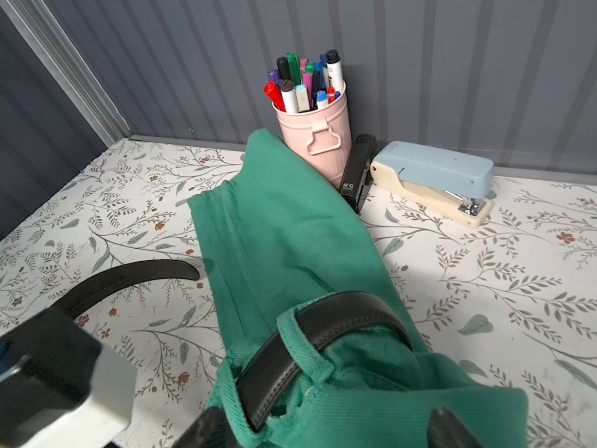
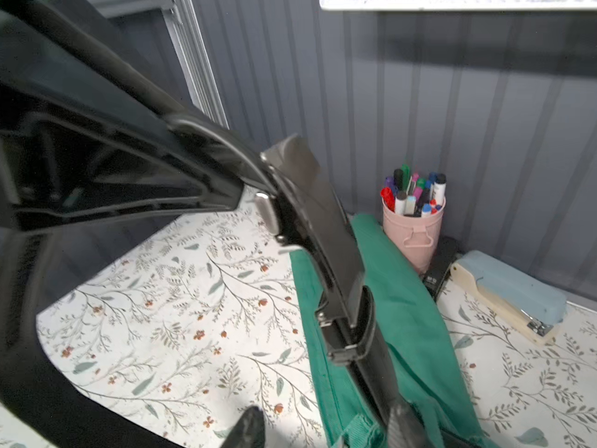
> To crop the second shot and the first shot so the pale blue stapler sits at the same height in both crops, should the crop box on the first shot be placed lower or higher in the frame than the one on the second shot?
Higher
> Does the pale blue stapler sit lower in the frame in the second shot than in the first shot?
Yes
